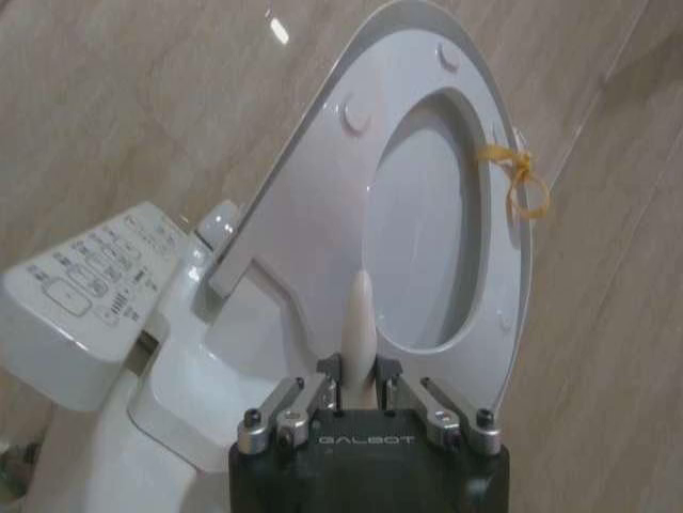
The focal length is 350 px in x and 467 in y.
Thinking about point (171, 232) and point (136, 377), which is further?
point (171, 232)

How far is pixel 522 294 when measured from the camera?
0.525m

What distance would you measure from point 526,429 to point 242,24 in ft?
2.768

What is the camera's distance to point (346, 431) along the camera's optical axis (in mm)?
126

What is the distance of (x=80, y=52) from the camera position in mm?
575

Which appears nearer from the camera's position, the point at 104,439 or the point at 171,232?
the point at 104,439

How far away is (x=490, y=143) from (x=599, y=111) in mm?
782

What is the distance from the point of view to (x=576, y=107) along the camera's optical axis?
1.060 metres

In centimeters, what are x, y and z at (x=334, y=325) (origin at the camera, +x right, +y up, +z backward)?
(-1.2, -5.7, -40.4)

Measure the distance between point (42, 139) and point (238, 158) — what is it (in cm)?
30.9

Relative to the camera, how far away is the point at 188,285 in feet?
1.247

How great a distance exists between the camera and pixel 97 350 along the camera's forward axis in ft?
0.614

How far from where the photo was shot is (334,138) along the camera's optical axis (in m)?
0.376

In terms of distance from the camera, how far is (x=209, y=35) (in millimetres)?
649

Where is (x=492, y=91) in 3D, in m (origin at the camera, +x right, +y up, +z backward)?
(0.255, 0.219, -0.596)

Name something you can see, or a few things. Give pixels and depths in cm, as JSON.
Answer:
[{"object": "white handle", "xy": [359, 311], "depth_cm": 19.3}]

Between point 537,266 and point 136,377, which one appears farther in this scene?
point 537,266

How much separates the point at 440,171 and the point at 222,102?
423 millimetres
